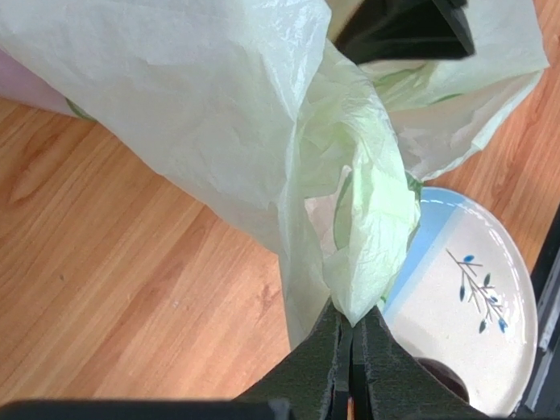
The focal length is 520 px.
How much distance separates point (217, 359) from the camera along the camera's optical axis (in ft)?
1.102

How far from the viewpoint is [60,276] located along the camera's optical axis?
0.314 m

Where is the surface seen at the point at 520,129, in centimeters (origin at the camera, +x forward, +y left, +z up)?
(49.1, -23.7, 8.0)

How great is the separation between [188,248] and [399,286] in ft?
0.522

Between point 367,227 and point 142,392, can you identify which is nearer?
point 367,227

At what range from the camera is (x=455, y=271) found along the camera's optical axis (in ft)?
1.360

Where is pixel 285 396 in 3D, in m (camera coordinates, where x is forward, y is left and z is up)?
(0.079, -0.001, -0.028)

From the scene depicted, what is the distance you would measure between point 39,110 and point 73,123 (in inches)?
0.74

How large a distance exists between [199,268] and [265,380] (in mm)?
261

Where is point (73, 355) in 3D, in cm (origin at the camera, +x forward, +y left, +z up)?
(30.7, 11.4, -8.3)

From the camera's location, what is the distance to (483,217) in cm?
43.3

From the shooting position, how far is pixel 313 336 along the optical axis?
0.109 metres

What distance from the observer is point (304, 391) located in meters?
0.081

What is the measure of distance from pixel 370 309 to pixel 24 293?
24.2 centimetres

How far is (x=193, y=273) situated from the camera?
0.342 meters

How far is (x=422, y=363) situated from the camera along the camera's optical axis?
0.368 m

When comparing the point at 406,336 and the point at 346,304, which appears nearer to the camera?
the point at 346,304

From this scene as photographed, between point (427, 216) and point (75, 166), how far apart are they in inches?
10.03

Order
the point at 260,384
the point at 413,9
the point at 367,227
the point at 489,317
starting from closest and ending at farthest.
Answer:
the point at 260,384, the point at 367,227, the point at 413,9, the point at 489,317

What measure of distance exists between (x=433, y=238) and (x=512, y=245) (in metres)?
0.085

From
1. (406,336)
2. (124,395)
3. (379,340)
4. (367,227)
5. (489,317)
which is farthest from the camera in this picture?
(489,317)

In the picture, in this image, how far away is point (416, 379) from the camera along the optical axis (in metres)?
0.085

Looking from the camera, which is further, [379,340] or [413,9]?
[413,9]
